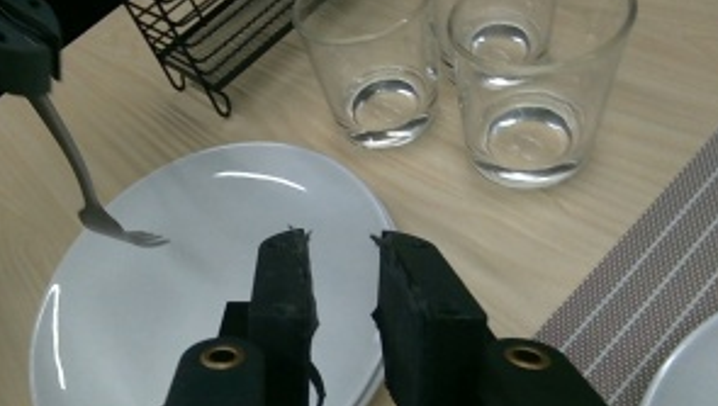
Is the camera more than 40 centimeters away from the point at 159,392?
No
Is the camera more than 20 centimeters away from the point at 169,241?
Yes
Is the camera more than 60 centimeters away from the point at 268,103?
No
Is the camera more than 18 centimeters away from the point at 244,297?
Yes
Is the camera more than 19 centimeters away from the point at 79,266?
Yes
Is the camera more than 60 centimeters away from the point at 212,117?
No
